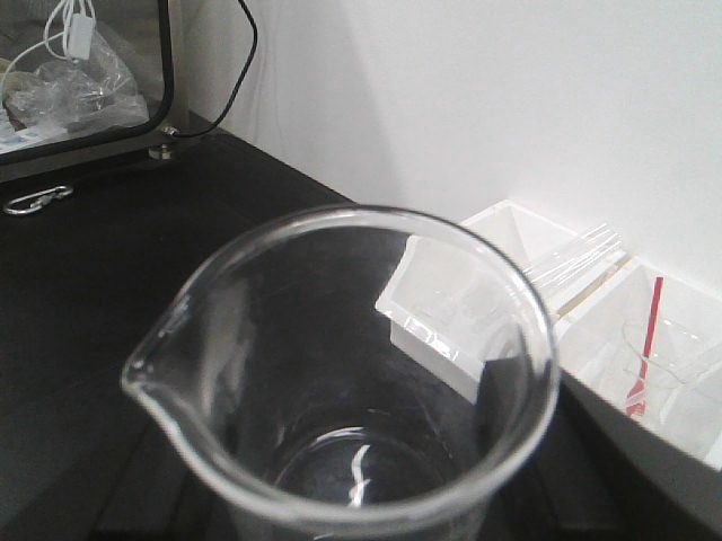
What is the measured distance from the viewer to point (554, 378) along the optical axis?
95 millimetres

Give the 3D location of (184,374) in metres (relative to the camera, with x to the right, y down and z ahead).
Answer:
(-0.031, 0.022, 0.098)

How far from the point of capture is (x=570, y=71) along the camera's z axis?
1.941 ft

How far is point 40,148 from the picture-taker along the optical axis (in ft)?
2.593

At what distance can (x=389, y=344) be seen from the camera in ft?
0.434

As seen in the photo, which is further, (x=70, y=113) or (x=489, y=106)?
(x=70, y=113)

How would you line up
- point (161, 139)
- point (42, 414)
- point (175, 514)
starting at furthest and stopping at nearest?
1. point (161, 139)
2. point (42, 414)
3. point (175, 514)

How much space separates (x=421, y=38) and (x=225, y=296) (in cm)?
66.2

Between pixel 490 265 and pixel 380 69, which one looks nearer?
pixel 490 265

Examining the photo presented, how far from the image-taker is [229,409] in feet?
0.351

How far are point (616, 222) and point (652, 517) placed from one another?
0.589m

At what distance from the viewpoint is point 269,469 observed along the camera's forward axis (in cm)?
11.9

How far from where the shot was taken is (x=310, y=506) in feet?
0.247

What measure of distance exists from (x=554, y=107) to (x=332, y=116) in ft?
1.176

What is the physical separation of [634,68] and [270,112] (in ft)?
1.971

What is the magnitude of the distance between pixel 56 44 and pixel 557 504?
2.960ft

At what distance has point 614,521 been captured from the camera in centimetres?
7.9

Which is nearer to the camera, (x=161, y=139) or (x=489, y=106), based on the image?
(x=489, y=106)

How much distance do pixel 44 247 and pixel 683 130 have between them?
0.743 m

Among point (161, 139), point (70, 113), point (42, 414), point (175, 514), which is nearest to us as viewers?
point (175, 514)

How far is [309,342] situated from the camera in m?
0.123

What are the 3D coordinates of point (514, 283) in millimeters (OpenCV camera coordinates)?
(29, 6, 106)

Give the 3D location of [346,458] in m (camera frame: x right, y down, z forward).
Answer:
(-0.003, 0.046, 0.124)
